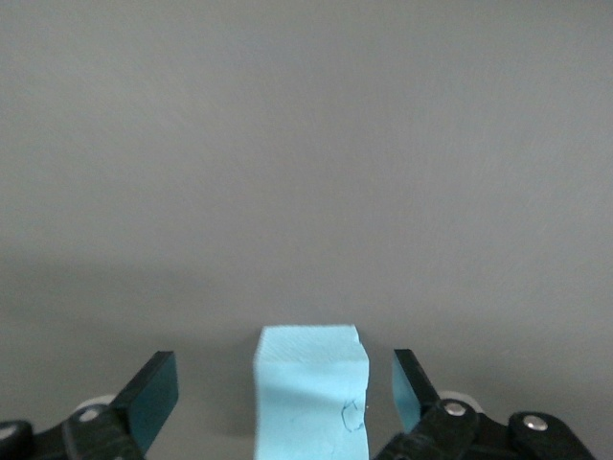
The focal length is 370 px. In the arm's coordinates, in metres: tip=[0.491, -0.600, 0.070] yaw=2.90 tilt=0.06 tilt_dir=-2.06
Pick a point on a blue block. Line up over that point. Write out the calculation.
Blue block: pixel (309, 368)
Going straight down, the gripper lands at: (291, 332)
Error right in the image ≈ 0.011 m
Error up in the image ≈ -0.012 m
Image right, in the arm's axes = (cos(yaw), sin(yaw)) = (cos(2.90), sin(2.90)) = (-0.971, 0.239)
Image up, in the arm's axes = (-sin(yaw), cos(yaw)) = (-0.239, -0.971)
Move = error right * image right + error up * image up = 0.011 * (-0.971, 0.239) + (-0.012) * (-0.239, -0.971) = (-0.008, 0.014) m
Goal = tip + move = (0.491, -0.600) + (-0.008, 0.014) = (0.483, -0.586) m
Distance to move = sqrt((-0.008)^2 + 0.014^2) = 0.016 m
Lined up before the move (within 0.02 m)? 0.016 < 0.02, so yes
